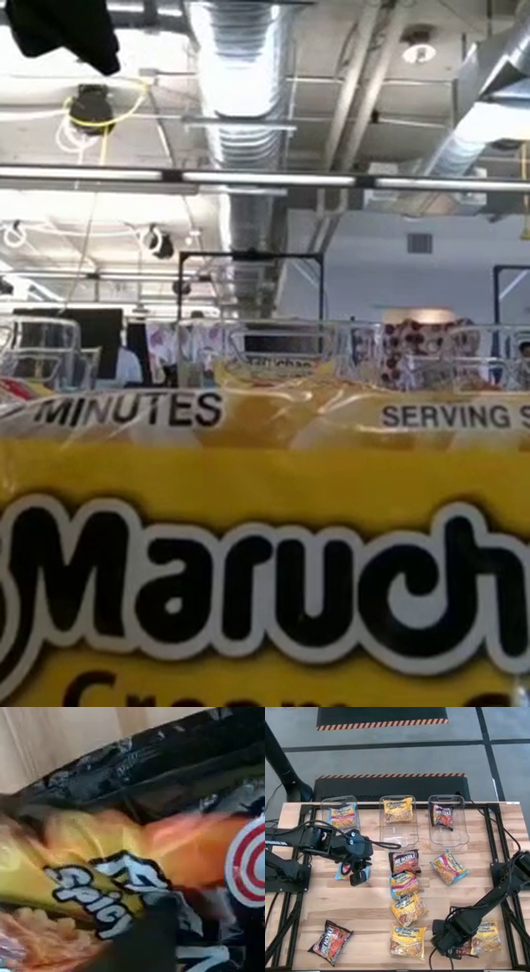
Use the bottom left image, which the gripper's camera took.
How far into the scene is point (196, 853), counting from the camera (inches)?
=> 3.2 inches
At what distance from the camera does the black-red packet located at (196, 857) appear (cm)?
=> 8.0 centimeters
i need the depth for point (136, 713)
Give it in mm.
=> 108 millimeters
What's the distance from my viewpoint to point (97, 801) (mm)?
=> 86 millimeters
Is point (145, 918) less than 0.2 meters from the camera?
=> yes
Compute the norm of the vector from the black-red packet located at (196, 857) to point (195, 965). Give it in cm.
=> 2.7 centimeters
